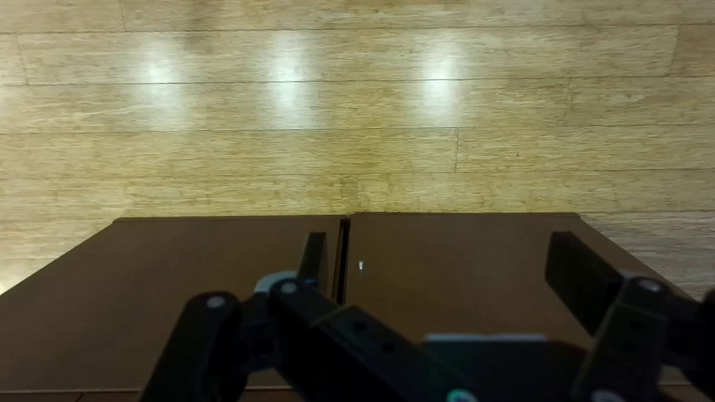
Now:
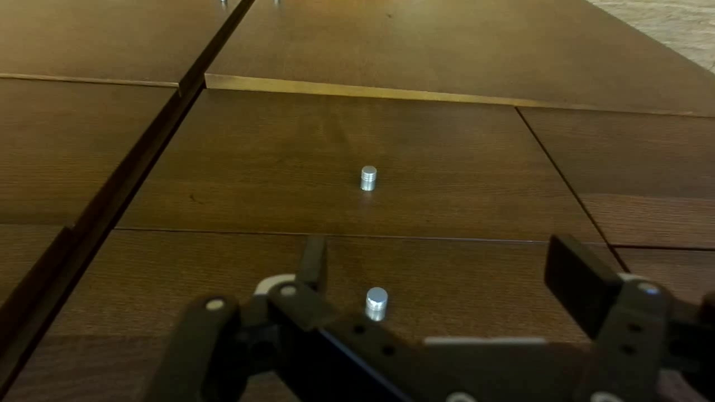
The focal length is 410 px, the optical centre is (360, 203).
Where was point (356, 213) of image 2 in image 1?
out of view
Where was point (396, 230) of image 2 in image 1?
out of view
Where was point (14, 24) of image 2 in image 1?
hidden
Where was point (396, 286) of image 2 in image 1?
out of view
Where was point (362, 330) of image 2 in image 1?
on the gripper
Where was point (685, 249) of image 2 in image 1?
out of view
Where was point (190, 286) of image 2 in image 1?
out of view
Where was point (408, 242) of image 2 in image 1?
out of view
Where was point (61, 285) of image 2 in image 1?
out of view
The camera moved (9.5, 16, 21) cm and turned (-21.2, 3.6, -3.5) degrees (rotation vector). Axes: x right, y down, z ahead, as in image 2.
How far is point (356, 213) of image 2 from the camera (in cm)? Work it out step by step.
Same point in image 1: out of view, so can't triangulate
Estimated depth ≈ 31.1 cm
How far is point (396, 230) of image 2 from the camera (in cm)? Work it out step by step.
Same point in image 1: out of view, so can't triangulate
Estimated depth ≈ 29.9 cm
